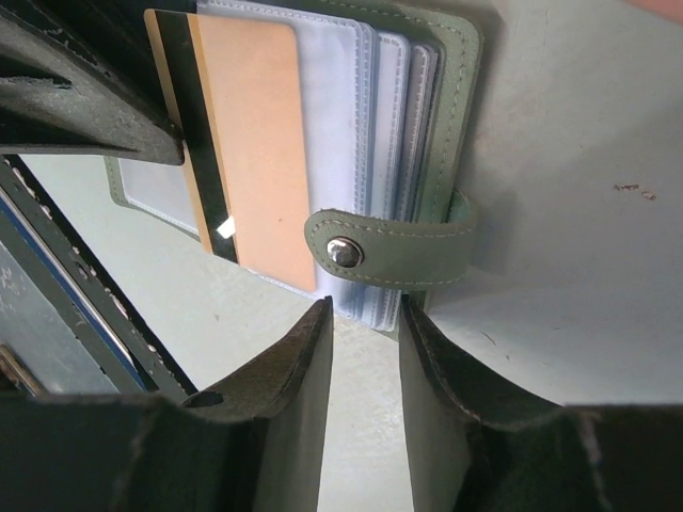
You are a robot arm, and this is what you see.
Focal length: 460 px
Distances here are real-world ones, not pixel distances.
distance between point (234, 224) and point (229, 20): 7 cm
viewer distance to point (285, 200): 14 cm
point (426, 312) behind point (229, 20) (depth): 3 cm
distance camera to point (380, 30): 10 cm
